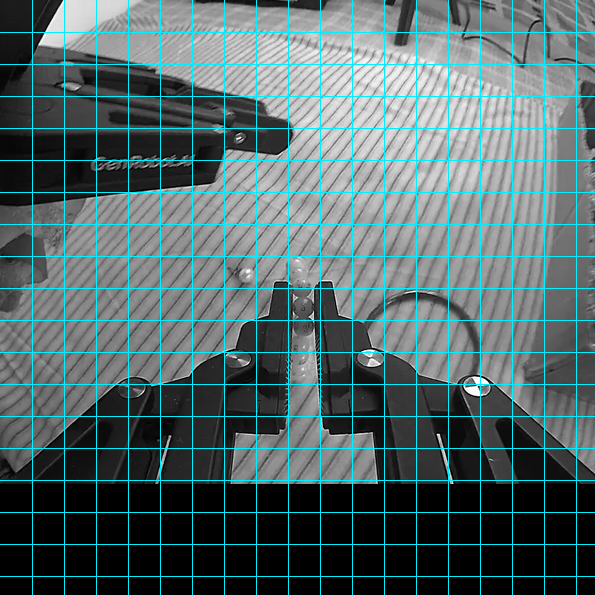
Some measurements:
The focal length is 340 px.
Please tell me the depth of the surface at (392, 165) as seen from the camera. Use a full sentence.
The surface at (392, 165) has a depth from the camera of 232 mm.
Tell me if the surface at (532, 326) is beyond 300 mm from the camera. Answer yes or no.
no
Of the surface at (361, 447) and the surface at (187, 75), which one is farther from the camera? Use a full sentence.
Of the surface at (187, 75) and the surface at (361, 447), the more remote from the camera is the surface at (187, 75).
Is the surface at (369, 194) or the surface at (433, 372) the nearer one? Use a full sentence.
For the surface at (369, 194) versus the surface at (433, 372), closer to the camera is the surface at (433, 372).
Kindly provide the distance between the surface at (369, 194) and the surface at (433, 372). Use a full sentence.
The surface at (369, 194) and the surface at (433, 372) are 119 mm apart.
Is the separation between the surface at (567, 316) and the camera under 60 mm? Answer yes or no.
no
